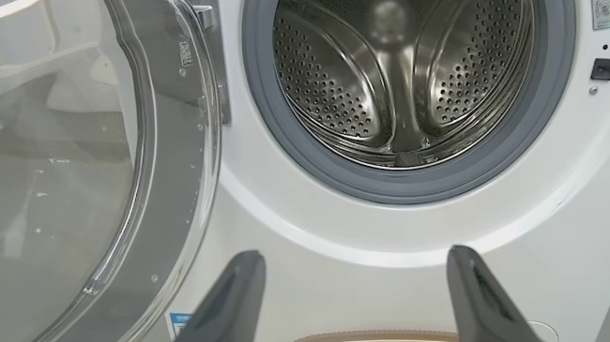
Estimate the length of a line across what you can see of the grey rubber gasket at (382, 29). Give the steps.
Actual size ~ 31.6 cm
Edge pixels: (242, 29), (574, 29)
Apparent size = 574 - 242 = 332 px
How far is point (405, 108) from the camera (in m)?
0.52
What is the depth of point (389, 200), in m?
0.53
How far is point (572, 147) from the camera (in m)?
0.50
